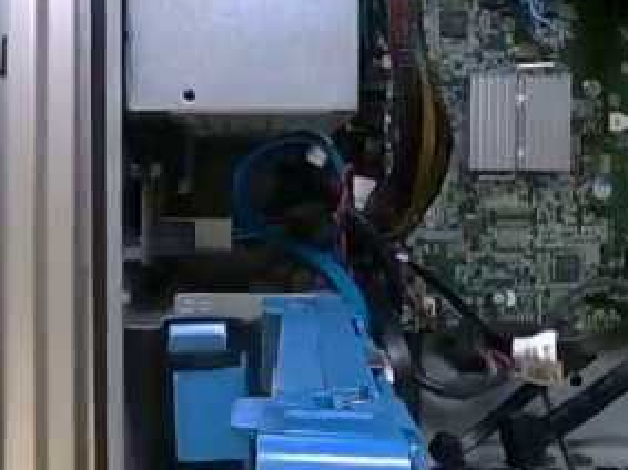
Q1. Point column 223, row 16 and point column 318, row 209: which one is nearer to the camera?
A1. point column 223, row 16

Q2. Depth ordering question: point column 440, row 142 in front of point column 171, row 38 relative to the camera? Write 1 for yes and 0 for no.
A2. 0

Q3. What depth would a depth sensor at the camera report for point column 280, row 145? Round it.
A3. approx. 30 cm

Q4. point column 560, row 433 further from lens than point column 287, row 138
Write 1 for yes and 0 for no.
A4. 0

